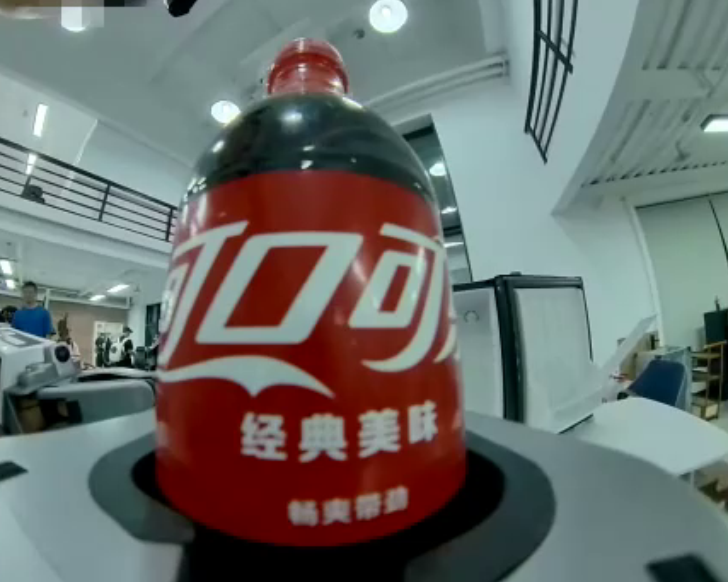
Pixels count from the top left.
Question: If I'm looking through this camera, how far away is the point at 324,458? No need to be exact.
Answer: The point at 324,458 sits 2 in from the camera.

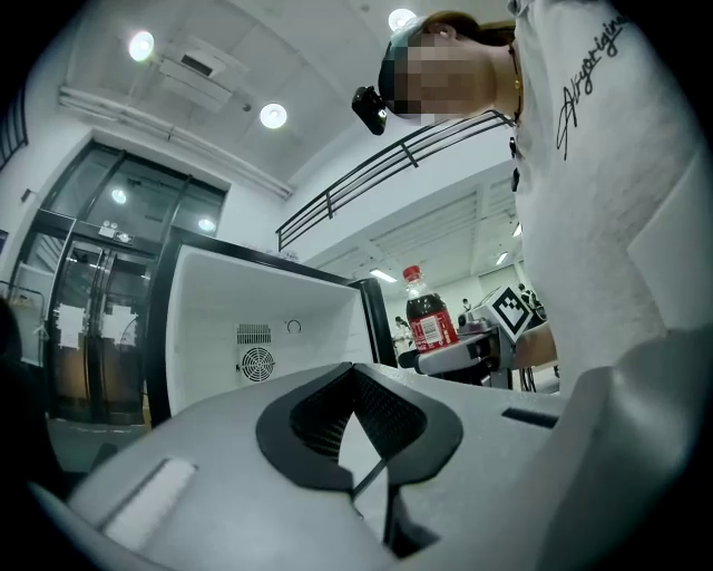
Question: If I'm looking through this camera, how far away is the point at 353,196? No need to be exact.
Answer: The point at 353,196 sits 98 in from the camera.

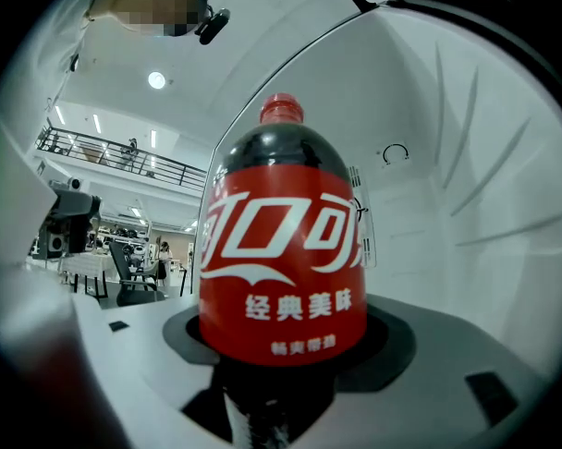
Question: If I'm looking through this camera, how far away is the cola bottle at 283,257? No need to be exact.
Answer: The cola bottle at 283,257 sits 2 in from the camera.

